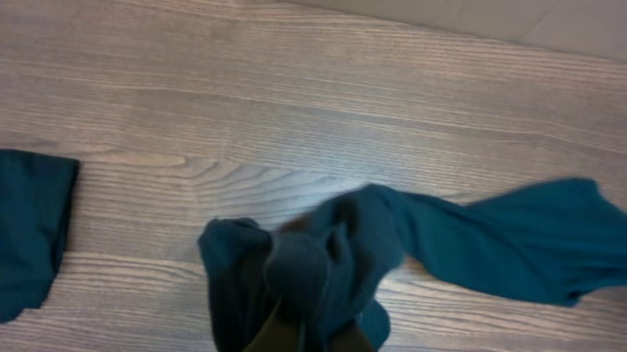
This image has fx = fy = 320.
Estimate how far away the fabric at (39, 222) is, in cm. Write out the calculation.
Physical size ~ 15.8 cm
Edges: (39, 154), (39, 307)
Apparent size = 307 - 154 = 153 px
Distance from the camera = focal length * physical size / apparent size = 320 * 15.8 / 153 = 33.0 cm
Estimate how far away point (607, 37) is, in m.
0.483
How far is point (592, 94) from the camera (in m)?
0.500
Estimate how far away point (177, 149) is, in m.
0.392
